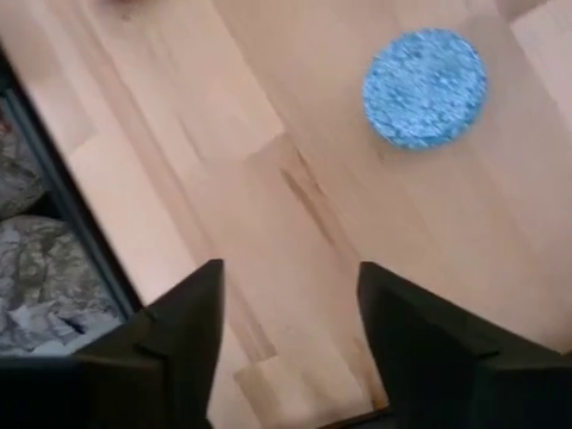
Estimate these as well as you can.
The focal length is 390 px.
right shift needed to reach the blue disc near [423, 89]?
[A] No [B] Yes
[B]
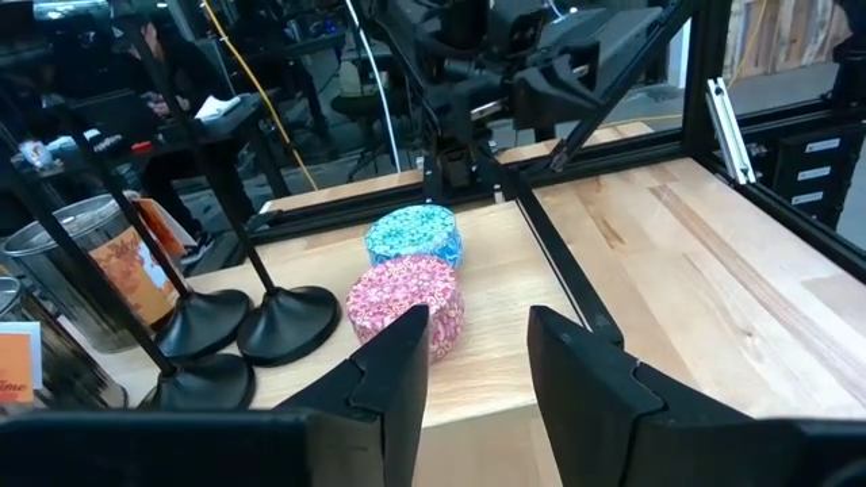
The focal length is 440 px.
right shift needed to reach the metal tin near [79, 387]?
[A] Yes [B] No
[B]
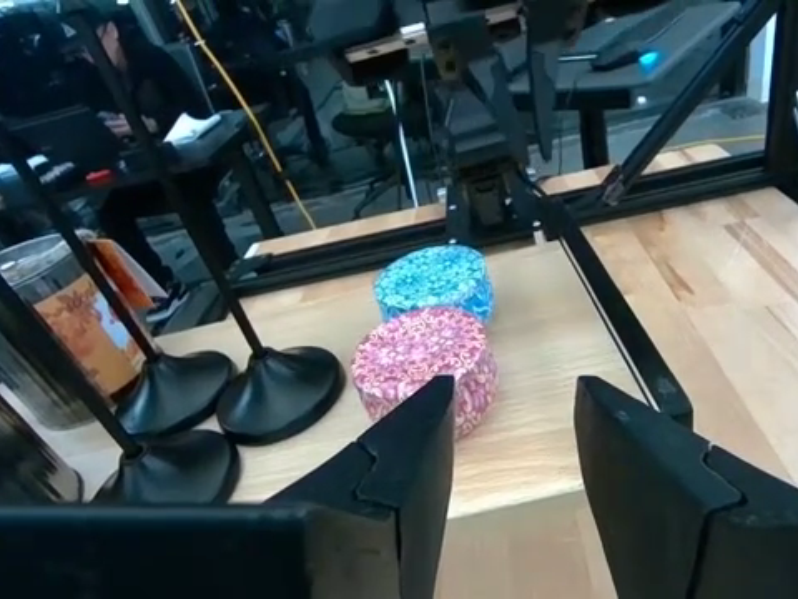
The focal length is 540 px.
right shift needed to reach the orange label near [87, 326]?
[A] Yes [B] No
[B]
